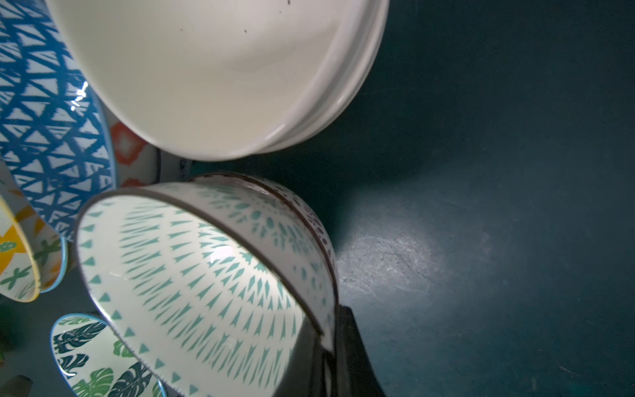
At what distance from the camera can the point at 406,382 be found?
17.8cm

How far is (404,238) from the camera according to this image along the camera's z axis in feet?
0.499

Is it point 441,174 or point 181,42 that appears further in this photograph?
point 441,174

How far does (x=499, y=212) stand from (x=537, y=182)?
0.023 metres

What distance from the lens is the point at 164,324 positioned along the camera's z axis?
4.67 inches

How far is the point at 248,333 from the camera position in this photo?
0.130 meters

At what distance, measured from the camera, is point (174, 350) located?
0.115m

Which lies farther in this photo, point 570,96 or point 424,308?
point 424,308

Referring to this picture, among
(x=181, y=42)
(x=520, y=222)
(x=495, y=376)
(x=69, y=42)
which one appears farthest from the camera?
(x=495, y=376)

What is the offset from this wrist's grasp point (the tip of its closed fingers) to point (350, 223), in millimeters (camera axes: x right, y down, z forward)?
(22, -32, 64)

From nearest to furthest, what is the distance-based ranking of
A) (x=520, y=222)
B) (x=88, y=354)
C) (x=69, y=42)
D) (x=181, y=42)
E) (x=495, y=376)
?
(x=69, y=42) < (x=181, y=42) < (x=520, y=222) < (x=495, y=376) < (x=88, y=354)

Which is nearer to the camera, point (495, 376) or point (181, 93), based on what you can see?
point (181, 93)

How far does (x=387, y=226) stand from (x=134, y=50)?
0.513 ft

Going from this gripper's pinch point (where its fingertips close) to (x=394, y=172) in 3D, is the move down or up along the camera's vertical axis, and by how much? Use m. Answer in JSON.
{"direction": "up", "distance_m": 0.065}

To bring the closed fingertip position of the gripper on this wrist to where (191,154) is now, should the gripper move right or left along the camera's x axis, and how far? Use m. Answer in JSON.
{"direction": "left", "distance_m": 0.047}

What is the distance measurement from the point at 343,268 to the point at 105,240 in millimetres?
137

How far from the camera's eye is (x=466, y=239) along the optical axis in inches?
5.60

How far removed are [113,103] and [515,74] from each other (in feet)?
0.605

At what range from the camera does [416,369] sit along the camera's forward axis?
0.568ft

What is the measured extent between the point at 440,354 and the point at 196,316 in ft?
0.561

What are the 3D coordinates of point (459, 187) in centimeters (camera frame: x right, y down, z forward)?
(8.6, -0.5, 13.6)

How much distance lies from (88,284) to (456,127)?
7.83 inches

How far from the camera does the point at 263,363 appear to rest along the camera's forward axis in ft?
0.391

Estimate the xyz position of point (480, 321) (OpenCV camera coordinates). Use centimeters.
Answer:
(11.0, 8.0, 15.2)

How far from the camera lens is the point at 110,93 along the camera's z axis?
0.080m

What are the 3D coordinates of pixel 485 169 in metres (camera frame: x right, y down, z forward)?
(0.098, -0.015, 0.131)

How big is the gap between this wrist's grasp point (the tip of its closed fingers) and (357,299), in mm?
86
